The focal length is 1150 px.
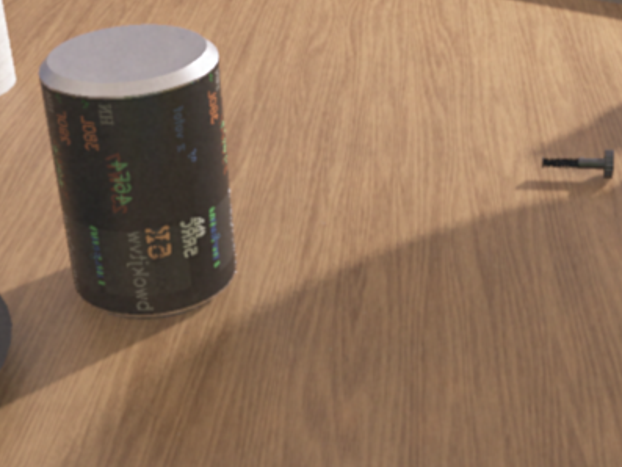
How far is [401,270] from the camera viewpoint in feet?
1.717

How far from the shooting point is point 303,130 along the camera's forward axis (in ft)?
2.160

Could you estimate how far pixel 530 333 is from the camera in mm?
477

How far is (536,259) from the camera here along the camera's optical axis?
52.7 cm

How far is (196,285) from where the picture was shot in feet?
1.615

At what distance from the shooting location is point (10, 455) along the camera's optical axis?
0.422m

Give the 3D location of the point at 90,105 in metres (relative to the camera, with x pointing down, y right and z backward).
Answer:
(-0.050, -0.086, -0.444)

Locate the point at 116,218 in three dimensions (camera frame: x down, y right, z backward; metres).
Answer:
(-0.006, -0.079, -0.468)

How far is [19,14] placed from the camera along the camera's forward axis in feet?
2.830

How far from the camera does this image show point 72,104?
17.61 inches

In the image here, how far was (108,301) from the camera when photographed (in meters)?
0.491

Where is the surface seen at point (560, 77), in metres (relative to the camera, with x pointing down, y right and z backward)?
(-0.095, 0.151, -0.709)
